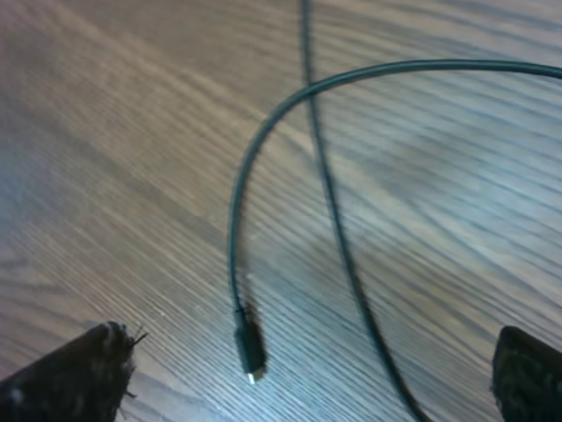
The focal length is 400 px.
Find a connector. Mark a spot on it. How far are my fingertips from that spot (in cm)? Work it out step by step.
Where the fingertips would meet: pixel (316, 345), depth ≈ 9.5 cm
Connector: pixel (246, 335), depth ≈ 22.2 cm
Ahead = object depth - fingertip depth = 22.2 - 9.5 = 12.7 cm
Right of the fingertips ≈ -4.0 cm
Down from the fingertips ≈ 4.1 cm
Total distance = √(ahead² + right² + down²) = √(12.7² + (-4.0)² + 4.1²) = 13.9 cm
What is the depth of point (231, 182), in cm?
23.0
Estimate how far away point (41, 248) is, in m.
0.262
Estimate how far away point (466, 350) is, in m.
0.199
